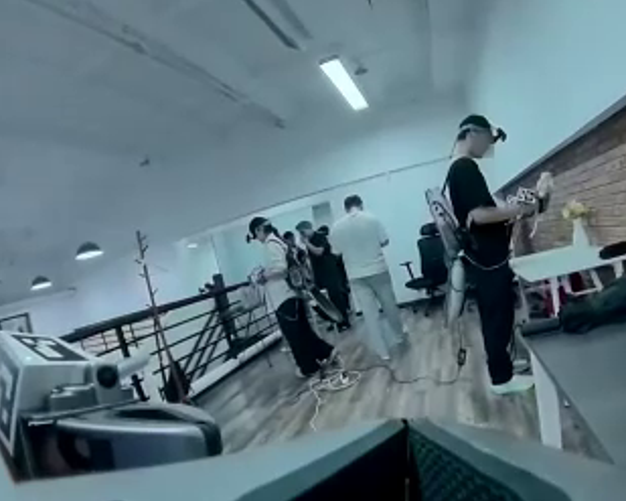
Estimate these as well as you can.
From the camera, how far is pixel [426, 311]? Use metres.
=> 4.075 m
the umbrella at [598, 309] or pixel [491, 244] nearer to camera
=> The umbrella at [598, 309]
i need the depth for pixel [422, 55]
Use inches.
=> 128.5 in
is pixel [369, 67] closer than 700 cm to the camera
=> Yes
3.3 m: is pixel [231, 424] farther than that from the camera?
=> No
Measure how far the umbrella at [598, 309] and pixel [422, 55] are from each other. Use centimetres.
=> 381.7 cm
